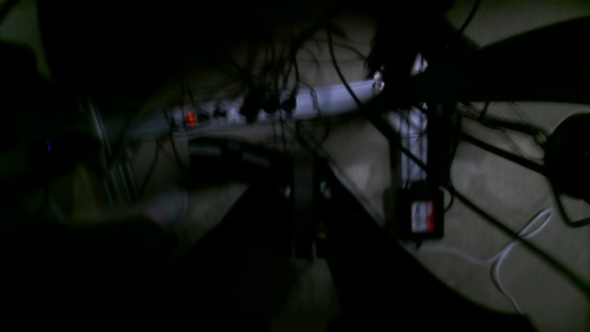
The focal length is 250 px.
**Can you tell if the point at (363, 81) is closer to the camera than the point at (498, 280)? (yes/no)**
yes

**Is the camera closer to the point at (468, 244) than to the point at (286, 29)? (yes/no)**
no

**Find the distance between the point at (324, 32) and the camera. Use centimetres. A rough figure will do. Write numbers in words.**
forty centimetres

**How far from the camera would you say the point at (459, 239) is (centimetres)? A rough figure will do. Write numbers in words.**
forty-seven centimetres

